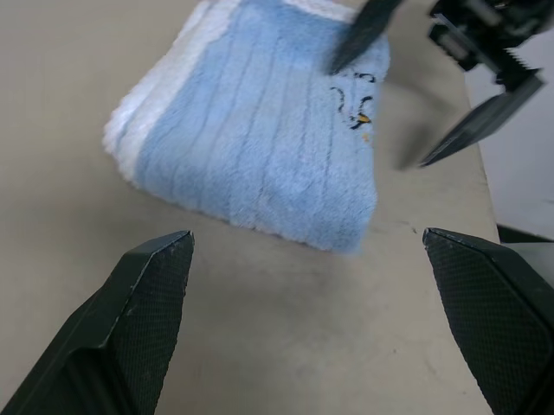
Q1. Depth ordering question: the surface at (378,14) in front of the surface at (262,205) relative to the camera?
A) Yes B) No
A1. B)

